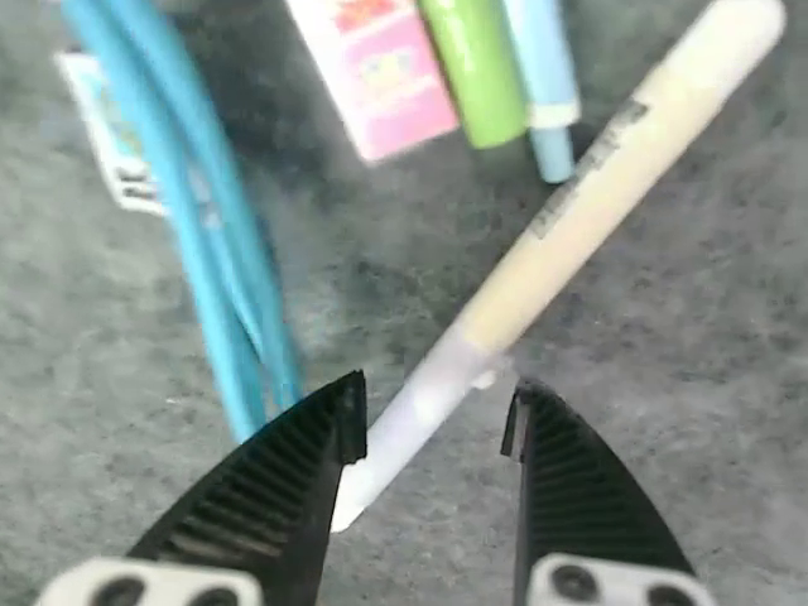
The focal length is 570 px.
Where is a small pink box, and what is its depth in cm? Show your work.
Pixel: (369, 44)
Opposite edges: (326, 84), (428, 41)
Size in pixels = sqrt((428 - 326)^2 + (84 - 41)^2) = 111 px
True size: about 1.6 cm
Depth = focal length * true size / size in pixels = 570 * 1.6 / 111 = 8.2 cm
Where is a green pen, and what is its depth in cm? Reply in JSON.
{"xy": [470, 32], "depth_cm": 7.6}
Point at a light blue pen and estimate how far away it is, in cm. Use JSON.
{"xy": [534, 19], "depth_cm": 8.0}
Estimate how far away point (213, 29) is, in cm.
9.2
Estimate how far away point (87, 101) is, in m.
0.099
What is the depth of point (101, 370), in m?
0.133
